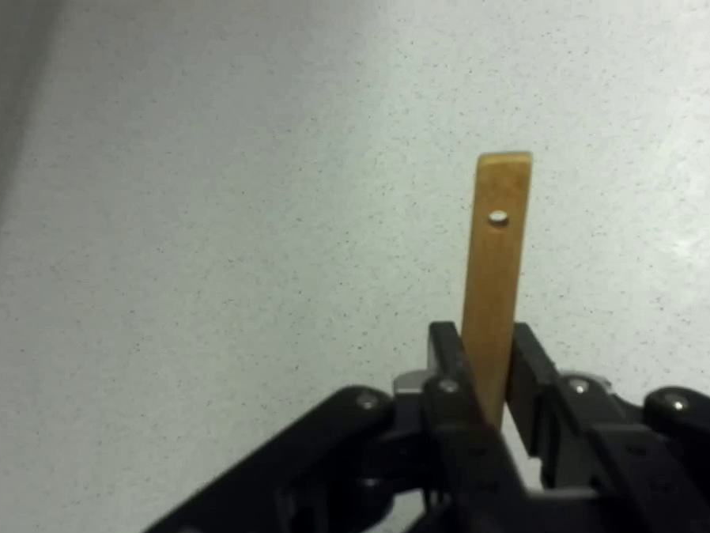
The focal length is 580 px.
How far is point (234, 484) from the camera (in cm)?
9.6
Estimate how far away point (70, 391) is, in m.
0.434
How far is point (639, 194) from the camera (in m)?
0.358
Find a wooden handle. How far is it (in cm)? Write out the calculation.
Location: (499, 194)
Edges: (465, 284), (516, 290)
Size in pixels = √((516 - 465)² + (290 - 284)²) = 51 px
Physical size ≈ 1.3 cm
Depth = focal length × physical size / size in pixels = 580 × 1.3 / 51 = 14.8 cm
